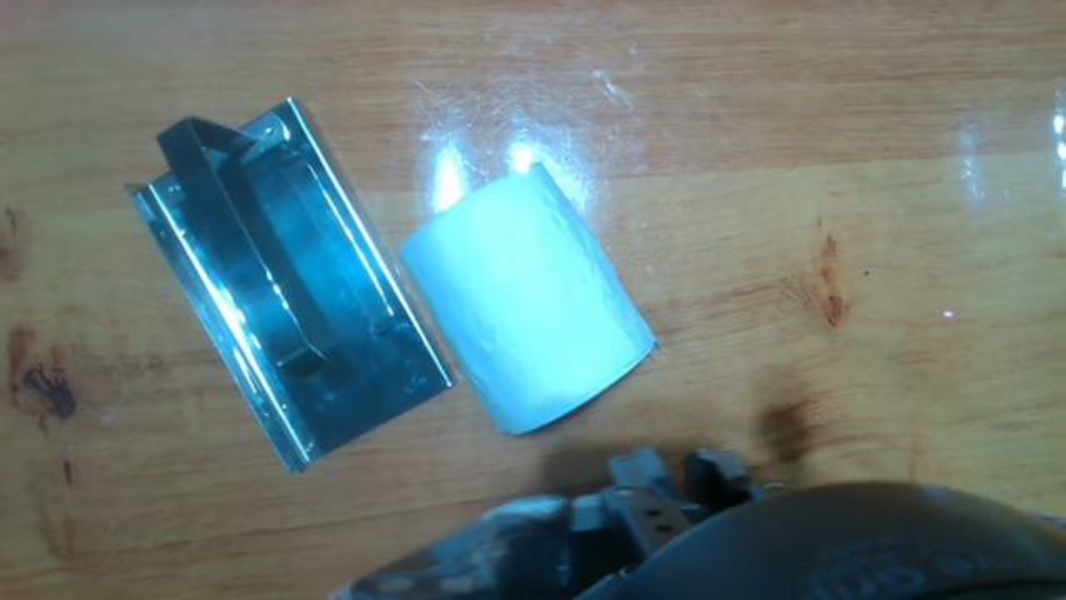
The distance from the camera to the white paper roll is 35.0 cm.
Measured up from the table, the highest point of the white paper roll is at 8.7 cm.
